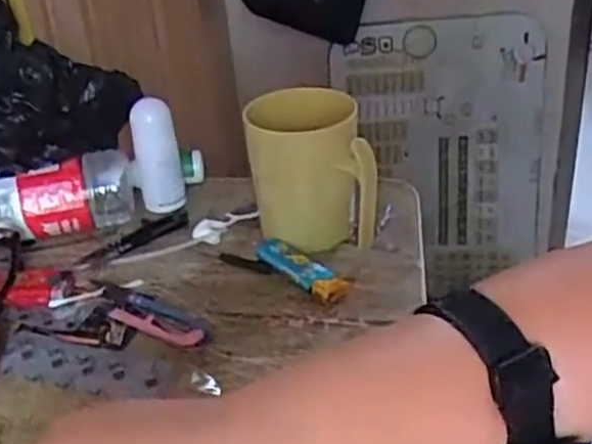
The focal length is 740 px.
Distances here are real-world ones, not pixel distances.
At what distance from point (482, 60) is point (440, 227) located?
0.34m

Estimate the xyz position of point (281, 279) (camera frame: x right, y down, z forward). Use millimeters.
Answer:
(-11, 42, 545)

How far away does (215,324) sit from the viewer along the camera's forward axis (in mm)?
506

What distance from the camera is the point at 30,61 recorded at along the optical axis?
553 mm

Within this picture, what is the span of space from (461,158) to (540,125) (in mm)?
174

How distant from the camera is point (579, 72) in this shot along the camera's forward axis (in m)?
1.79

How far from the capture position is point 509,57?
4.742 feet

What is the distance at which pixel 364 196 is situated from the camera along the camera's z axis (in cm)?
53.8

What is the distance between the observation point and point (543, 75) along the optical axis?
4.845 ft

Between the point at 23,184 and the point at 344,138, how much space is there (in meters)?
0.26

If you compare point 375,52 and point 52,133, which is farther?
point 375,52

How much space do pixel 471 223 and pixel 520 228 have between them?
0.12 metres

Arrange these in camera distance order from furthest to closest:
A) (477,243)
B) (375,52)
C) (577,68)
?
(577,68), (477,243), (375,52)

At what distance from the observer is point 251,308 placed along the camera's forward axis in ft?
1.72

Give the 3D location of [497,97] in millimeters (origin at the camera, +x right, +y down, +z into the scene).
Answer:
(390, -242, 1464)

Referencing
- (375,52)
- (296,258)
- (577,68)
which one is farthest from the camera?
(577,68)

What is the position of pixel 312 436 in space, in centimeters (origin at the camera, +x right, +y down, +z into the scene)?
(0.5, 7.1, 24.8)

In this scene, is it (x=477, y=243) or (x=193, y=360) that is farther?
(x=477, y=243)

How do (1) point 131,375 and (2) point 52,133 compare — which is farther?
(2) point 52,133

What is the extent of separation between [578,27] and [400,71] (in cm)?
64.5

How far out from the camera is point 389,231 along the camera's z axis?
0.59m

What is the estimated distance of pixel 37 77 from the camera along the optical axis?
55.5cm

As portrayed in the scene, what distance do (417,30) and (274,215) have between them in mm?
953
